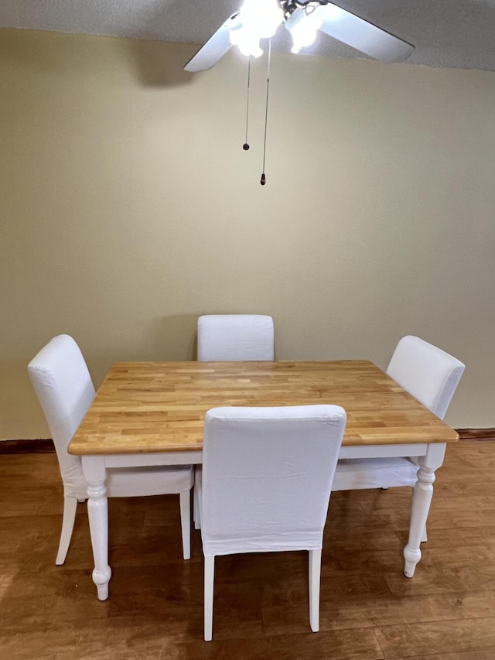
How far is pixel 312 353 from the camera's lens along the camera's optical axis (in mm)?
2559

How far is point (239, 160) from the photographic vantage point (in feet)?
7.35

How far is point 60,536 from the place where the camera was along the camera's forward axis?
1.78 metres

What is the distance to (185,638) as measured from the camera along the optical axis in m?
1.40

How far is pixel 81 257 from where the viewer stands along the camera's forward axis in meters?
2.27

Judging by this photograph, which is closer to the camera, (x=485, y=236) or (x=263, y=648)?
(x=263, y=648)

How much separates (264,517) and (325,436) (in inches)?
14.6

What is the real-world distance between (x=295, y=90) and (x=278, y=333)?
1.37 meters

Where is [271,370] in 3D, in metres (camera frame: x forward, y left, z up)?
(1.97, -0.12, -0.20)

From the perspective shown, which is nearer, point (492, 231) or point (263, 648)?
point (263, 648)

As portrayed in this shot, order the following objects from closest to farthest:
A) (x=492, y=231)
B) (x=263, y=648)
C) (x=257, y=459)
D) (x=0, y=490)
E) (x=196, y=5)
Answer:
(x=257, y=459) → (x=263, y=648) → (x=196, y=5) → (x=0, y=490) → (x=492, y=231)

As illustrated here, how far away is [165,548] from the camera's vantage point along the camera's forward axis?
5.89 ft

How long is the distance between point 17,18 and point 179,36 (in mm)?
754

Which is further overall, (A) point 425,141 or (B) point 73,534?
(A) point 425,141

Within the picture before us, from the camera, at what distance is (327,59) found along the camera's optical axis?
85.6 inches

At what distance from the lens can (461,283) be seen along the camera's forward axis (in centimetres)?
258

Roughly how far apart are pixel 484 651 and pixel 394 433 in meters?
0.82

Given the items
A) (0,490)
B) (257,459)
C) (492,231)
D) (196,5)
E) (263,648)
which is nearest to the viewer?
(257,459)

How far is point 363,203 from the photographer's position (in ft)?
7.81

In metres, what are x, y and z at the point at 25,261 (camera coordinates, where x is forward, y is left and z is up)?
(2.24, 1.24, 0.38)

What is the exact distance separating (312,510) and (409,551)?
24.3 inches

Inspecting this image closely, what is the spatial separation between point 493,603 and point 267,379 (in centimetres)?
125

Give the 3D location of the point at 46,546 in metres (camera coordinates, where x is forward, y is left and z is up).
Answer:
(1.77, 0.89, -0.96)
